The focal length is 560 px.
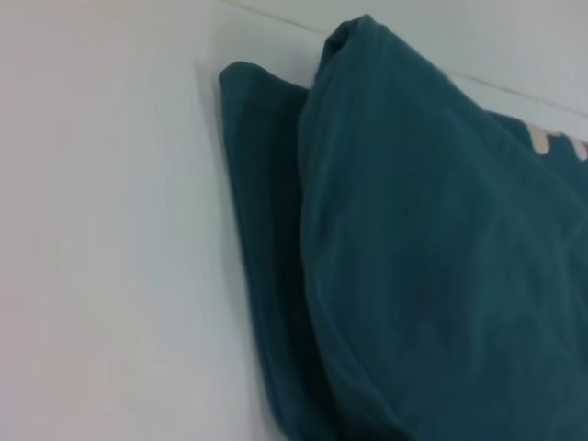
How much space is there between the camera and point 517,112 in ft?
1.270

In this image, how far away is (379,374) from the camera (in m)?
0.208

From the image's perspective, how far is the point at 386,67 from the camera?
258 mm

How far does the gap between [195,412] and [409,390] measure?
8.0 cm

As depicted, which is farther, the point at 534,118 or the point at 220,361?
the point at 534,118

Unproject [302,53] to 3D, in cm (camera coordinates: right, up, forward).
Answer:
(0.8, 9.4, 31.0)

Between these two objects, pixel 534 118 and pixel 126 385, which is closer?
pixel 126 385

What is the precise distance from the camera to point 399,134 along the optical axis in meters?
0.253

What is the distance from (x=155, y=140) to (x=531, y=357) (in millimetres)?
189

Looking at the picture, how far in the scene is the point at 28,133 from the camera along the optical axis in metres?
0.210

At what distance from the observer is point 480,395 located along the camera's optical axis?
0.743 feet

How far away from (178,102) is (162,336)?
110mm

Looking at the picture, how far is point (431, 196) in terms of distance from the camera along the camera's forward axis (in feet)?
0.825

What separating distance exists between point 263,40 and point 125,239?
148mm

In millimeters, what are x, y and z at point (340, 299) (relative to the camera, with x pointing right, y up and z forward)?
(20, -28, 213)

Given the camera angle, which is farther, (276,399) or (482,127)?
(482,127)

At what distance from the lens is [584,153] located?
0.386m

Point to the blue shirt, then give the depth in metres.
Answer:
(423, 258), 0.240 metres
